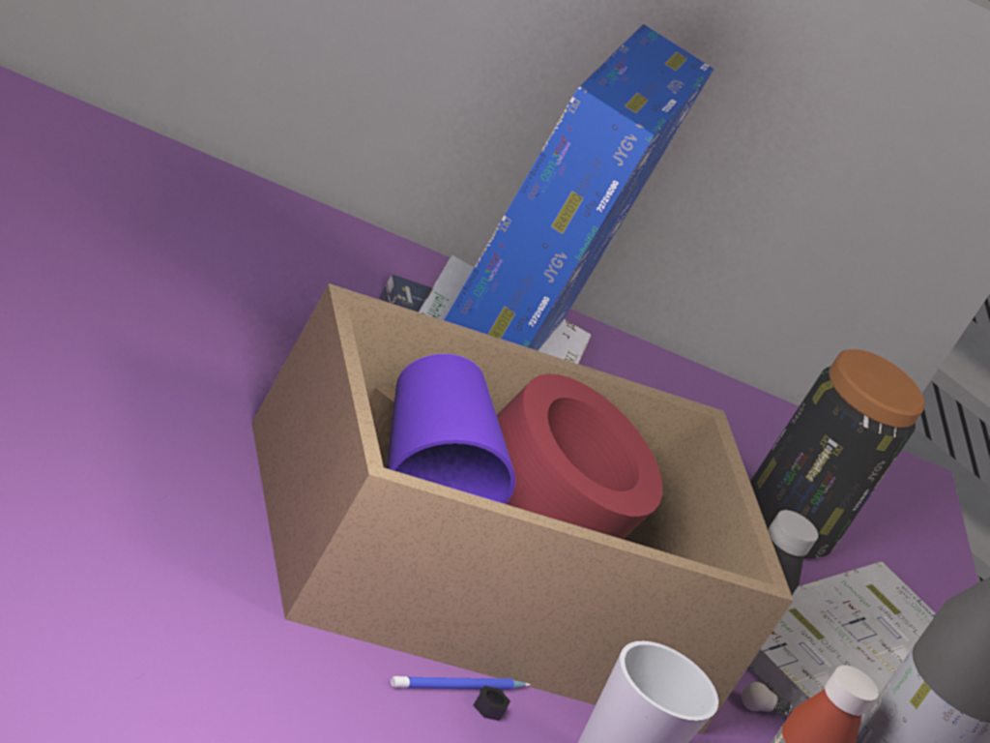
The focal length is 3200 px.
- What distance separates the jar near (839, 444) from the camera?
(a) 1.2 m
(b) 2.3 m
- b
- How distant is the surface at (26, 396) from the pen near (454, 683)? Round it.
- 0.3 m.
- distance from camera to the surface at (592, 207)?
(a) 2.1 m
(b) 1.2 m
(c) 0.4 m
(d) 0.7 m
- a
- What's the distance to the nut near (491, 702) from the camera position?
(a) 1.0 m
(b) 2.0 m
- b
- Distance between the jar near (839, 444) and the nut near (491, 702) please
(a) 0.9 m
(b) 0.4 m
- b
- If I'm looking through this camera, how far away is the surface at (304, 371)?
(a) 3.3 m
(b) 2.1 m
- b
